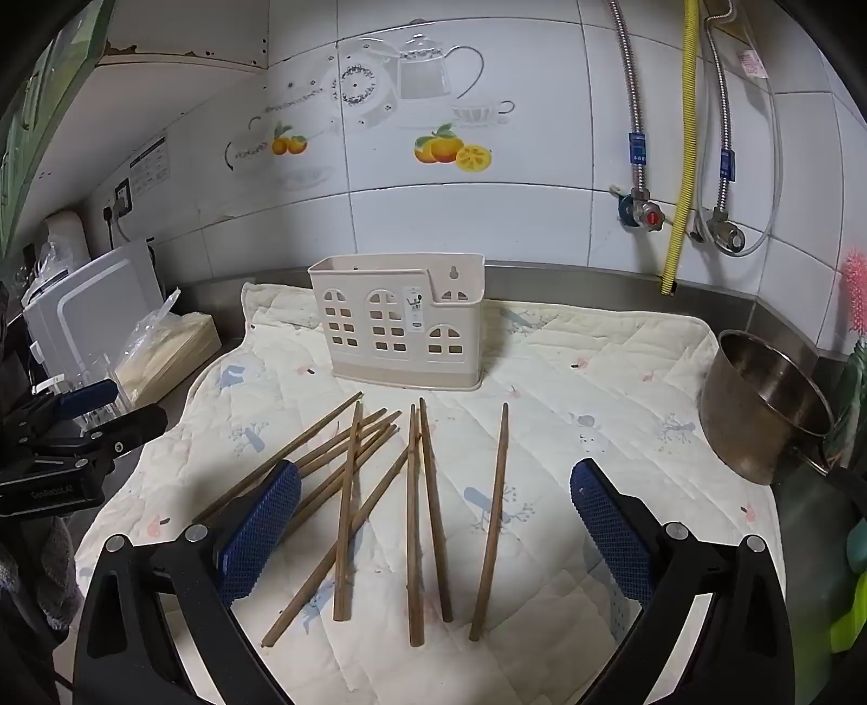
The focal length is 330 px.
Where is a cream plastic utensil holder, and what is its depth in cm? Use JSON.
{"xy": [401, 319], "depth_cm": 34.4}
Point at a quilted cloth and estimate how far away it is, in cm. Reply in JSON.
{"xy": [603, 385], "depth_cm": 36.9}
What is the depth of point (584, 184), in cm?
34.6
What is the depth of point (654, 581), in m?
0.051
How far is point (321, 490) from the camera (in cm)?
26.8
